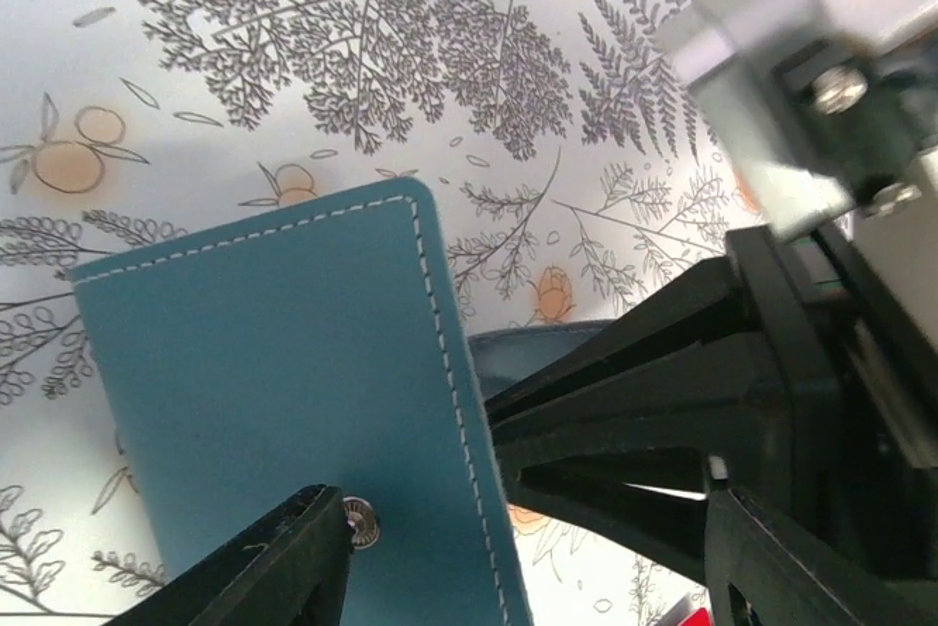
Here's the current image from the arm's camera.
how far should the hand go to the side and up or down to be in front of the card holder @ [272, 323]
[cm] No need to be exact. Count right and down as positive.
[-4, -3]
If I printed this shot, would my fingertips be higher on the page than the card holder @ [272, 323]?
no
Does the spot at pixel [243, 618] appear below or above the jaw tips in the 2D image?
below
